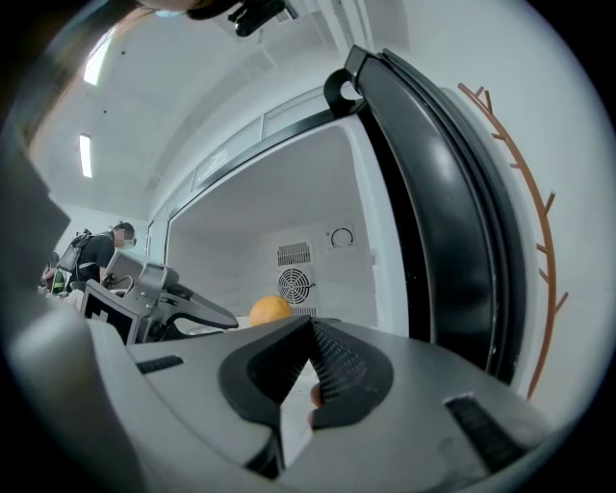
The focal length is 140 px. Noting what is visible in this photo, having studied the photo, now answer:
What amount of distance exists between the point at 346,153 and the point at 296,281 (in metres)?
0.273

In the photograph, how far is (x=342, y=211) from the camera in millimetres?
271

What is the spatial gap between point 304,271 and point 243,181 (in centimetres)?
22.4

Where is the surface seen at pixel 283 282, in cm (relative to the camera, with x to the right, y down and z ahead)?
(-6.1, 9.0, 34.0)

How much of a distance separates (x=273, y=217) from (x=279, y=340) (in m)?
0.237

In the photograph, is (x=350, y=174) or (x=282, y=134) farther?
(x=350, y=174)

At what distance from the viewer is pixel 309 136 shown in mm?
110

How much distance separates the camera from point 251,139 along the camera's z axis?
98.5cm

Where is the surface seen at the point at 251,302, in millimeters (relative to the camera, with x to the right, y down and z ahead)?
(-160, 162, 378)

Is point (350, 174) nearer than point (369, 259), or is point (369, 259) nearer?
point (350, 174)

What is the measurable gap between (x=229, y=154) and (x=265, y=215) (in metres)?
1.296

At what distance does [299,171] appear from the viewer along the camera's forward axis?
14.9 centimetres

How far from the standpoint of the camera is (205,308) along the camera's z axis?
0.152 m

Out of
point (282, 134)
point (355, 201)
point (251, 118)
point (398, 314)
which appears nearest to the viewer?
point (398, 314)

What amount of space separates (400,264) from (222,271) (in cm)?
38.6

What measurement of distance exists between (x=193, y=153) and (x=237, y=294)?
7.844 feet

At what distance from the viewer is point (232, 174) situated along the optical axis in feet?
0.476

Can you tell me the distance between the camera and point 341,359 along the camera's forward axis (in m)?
0.065

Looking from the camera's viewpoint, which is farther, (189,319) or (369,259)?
(369,259)

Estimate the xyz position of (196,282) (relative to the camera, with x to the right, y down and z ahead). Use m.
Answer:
(-0.249, 0.083, 0.272)

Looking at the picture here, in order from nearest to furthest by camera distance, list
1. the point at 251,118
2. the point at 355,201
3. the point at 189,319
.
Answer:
the point at 189,319 < the point at 355,201 < the point at 251,118

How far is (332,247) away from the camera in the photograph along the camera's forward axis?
0.302 m

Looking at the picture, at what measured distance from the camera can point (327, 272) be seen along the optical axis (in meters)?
0.300
